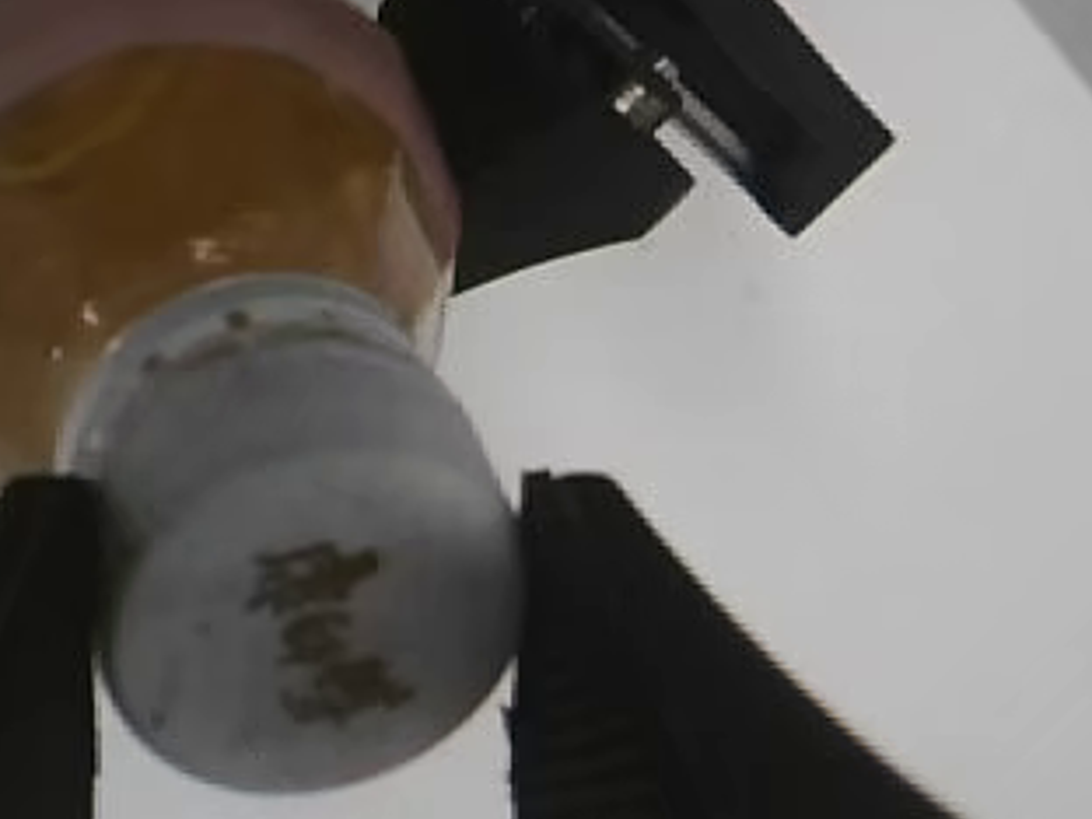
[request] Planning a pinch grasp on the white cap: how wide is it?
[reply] 2.4 cm.
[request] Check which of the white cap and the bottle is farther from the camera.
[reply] The bottle.
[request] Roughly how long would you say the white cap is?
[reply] 3.7 cm.
